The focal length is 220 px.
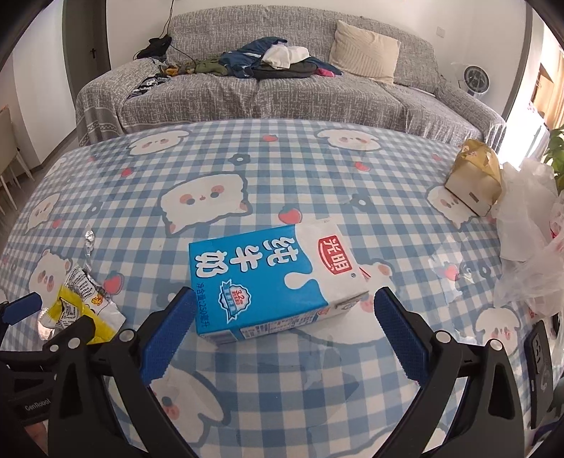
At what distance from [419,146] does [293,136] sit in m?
0.26

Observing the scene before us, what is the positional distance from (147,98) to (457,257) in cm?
108.0

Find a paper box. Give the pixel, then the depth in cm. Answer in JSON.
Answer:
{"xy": [473, 182], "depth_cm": 23.1}

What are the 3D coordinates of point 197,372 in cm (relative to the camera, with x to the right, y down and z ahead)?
(-6.0, 10.1, 12.3)

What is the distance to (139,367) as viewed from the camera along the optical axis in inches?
2.03

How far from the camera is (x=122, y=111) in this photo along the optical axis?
678 millimetres

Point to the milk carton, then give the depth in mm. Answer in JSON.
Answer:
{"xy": [268, 279], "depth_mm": 130}

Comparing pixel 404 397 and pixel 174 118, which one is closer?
pixel 404 397

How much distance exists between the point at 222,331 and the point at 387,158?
32.9 centimetres

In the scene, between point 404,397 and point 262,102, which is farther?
point 262,102

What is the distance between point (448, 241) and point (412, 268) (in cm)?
8.0

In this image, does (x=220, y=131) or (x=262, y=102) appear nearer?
(x=220, y=131)

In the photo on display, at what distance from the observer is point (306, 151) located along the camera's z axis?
299 millimetres

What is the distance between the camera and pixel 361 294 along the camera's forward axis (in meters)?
0.13

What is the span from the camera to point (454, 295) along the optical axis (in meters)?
0.17

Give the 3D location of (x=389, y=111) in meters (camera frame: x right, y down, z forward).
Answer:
(0.469, -0.521, 0.786)

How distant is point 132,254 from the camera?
17.9 centimetres

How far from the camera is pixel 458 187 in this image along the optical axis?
25.7 centimetres

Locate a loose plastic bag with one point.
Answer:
[532, 247]

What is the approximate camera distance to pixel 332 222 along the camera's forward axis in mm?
161
